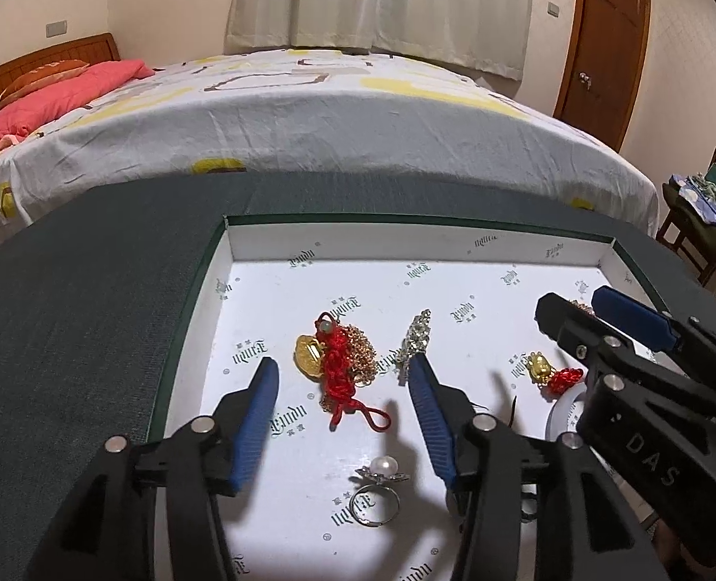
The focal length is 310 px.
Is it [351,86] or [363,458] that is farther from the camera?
[351,86]

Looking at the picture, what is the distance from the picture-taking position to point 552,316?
11.6cm

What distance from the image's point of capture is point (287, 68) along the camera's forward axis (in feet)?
1.913

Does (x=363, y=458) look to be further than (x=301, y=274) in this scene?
No

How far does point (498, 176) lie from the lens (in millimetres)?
379

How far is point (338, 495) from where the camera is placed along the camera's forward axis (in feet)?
0.347

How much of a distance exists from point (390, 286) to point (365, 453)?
0.102m

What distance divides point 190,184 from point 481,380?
346mm

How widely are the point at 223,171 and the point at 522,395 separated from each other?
395 mm

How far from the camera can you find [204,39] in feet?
3.763

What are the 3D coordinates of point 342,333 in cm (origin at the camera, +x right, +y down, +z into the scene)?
(-0.7, 2.0, 14.2)

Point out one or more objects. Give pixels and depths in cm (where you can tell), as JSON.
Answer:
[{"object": "gold pendant", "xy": [334, 377], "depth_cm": 13.1}, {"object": "white-lined tray", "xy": [391, 249], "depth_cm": 20.2}, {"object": "chair", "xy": [685, 217]}, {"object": "green table", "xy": [60, 326]}, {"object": "gold chain", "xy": [363, 348]}, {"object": "pearl ring", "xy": [381, 473]}]

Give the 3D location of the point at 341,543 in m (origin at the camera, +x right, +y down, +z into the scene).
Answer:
(-0.005, 0.098, 0.091)

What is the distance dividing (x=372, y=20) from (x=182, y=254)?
1642mm

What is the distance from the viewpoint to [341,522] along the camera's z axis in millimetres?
98

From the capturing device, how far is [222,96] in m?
0.329

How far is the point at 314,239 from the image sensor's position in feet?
0.629

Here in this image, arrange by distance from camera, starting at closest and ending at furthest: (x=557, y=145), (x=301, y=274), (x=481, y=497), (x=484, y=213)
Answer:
(x=481, y=497) < (x=301, y=274) < (x=484, y=213) < (x=557, y=145)
